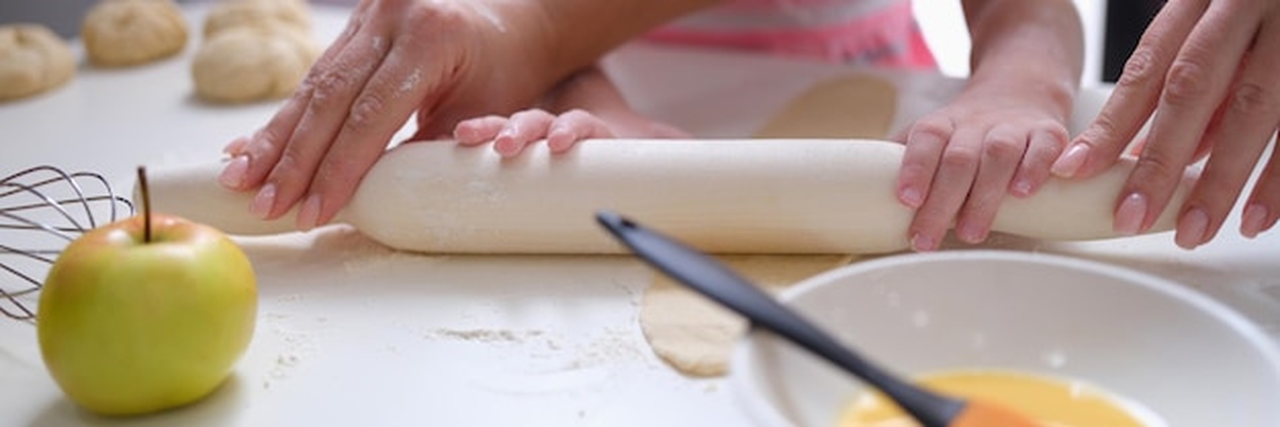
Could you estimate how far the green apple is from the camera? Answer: 68.1 centimetres
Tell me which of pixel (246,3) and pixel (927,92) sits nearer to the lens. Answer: Pixel (927,92)
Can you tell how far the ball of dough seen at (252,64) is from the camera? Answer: 102.1 centimetres
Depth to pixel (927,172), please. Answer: 77.4 centimetres
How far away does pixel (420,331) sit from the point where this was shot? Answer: 75.9 centimetres
